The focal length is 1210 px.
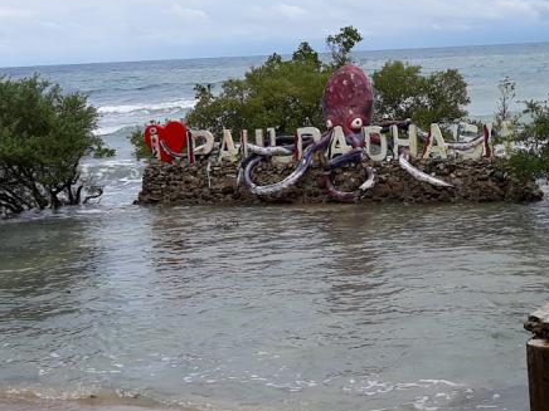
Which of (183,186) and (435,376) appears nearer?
(435,376)

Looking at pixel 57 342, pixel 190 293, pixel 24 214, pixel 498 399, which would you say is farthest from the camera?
pixel 24 214

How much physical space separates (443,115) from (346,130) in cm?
423

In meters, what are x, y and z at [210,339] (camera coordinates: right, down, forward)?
(-0.62, 1.34, 12.28)

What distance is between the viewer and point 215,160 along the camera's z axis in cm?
2605

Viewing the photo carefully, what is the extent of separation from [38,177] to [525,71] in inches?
2119

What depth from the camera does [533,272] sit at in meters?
14.5

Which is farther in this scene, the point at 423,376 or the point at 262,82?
the point at 262,82

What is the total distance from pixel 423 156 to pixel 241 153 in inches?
161

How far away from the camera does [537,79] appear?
65994mm

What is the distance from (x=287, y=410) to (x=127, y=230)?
12.9 m

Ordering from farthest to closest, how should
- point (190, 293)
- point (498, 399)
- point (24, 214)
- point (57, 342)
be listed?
point (24, 214)
point (190, 293)
point (57, 342)
point (498, 399)

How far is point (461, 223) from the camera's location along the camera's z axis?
1986cm

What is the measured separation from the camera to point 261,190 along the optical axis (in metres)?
24.7

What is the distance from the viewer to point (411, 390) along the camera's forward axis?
32.0 feet

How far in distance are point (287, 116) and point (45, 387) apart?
55.7ft

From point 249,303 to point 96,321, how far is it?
169 centimetres

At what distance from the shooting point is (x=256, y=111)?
27.7m

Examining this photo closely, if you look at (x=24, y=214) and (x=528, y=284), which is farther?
(x=24, y=214)

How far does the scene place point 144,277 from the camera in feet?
54.4

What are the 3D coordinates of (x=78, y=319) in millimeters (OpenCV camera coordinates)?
(-2133, 1275, 13865)

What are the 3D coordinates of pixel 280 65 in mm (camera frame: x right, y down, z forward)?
(173, -3421, 30211)

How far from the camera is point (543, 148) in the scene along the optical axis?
1841 centimetres
